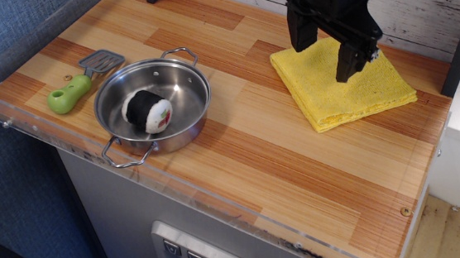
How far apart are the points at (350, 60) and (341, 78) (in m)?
0.031
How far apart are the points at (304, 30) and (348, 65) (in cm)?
6.2
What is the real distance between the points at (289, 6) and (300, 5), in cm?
0.9
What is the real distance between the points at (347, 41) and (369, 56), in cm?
2.1
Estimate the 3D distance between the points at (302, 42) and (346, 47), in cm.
6.9
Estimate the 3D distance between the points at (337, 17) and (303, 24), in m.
0.053
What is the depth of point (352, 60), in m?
0.413
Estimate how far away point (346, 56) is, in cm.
41.6
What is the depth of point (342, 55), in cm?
41.9
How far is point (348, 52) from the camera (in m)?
0.410
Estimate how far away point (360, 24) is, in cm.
39.9
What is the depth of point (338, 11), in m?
0.400
